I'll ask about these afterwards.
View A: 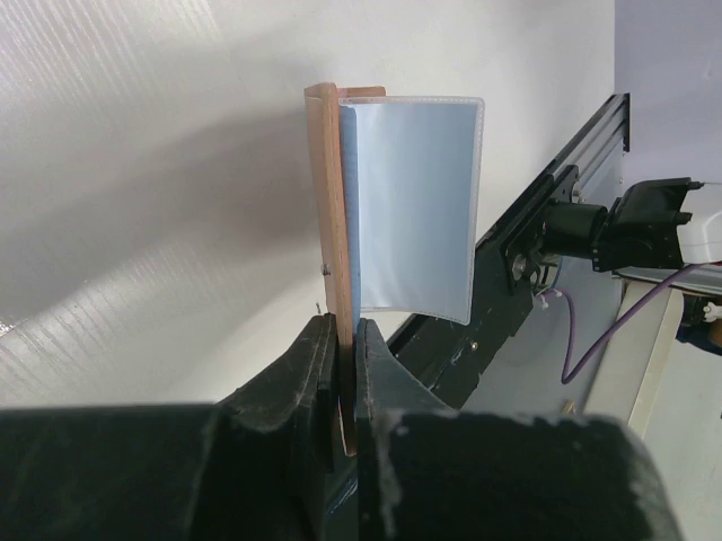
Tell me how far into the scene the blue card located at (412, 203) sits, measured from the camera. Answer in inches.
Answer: 4.6 in.
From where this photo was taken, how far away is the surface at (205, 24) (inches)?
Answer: 8.2 in.
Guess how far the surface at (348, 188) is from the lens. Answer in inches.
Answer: 4.3 in.
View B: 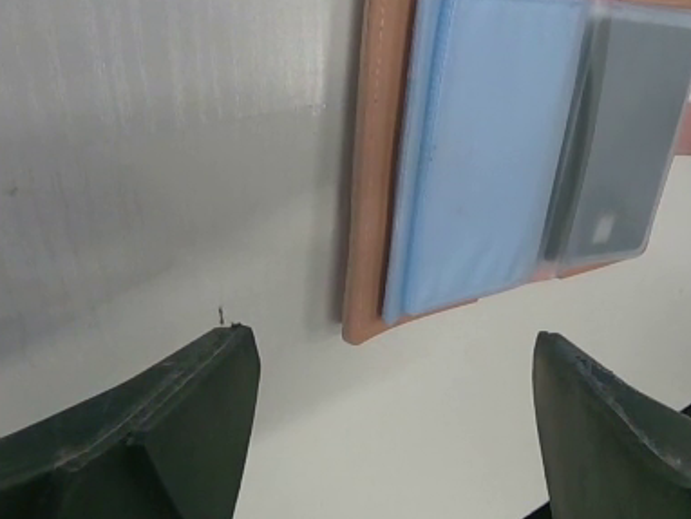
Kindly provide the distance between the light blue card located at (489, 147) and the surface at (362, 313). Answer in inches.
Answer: 2.4 in.
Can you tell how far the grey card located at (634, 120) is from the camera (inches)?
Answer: 9.4 in.
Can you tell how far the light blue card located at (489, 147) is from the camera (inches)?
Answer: 8.0 in.
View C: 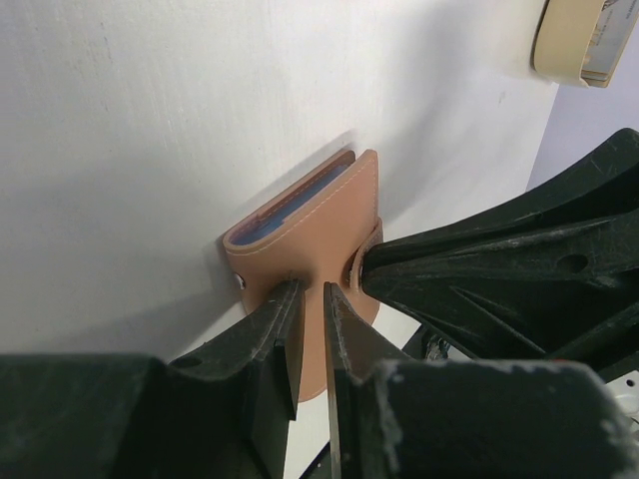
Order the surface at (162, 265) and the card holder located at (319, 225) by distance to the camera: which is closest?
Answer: The surface at (162, 265).
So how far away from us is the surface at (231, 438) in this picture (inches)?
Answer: 2.3 in.
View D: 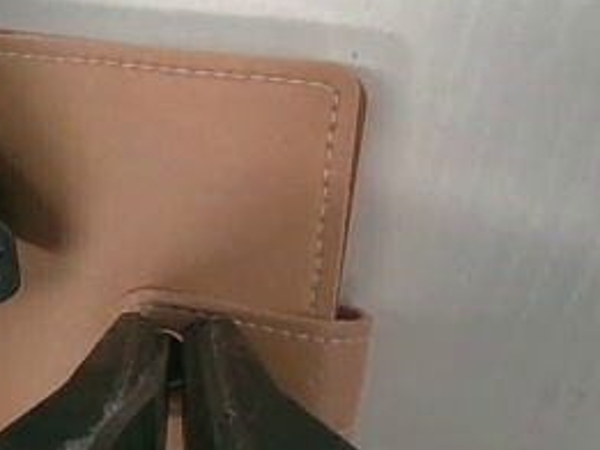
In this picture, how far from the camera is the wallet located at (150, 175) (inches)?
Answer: 5.8 in.
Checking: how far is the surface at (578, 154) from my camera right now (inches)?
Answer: 6.0 in.
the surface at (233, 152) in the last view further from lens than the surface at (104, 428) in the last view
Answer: Yes.
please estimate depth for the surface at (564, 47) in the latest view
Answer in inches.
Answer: 5.8 in.
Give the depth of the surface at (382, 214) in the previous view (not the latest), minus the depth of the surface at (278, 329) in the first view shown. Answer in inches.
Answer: -2.0 in.
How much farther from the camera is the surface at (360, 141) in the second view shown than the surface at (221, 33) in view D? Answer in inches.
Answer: 1.0 in.
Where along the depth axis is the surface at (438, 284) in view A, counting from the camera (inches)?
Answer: 5.0 in.
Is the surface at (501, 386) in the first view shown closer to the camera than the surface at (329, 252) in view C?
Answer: No.
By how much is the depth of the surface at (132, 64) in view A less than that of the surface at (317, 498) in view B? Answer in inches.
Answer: 1.8 in.
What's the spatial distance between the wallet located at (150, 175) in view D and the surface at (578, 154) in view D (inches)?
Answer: 2.7 in.
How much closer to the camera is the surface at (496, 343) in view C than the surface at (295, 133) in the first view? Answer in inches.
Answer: 3.3 in.
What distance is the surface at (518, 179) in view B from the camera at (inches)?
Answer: 8.6 in.
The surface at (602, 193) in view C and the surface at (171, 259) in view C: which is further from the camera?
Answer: The surface at (602, 193) in view C.
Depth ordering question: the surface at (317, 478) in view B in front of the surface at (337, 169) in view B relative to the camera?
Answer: No.
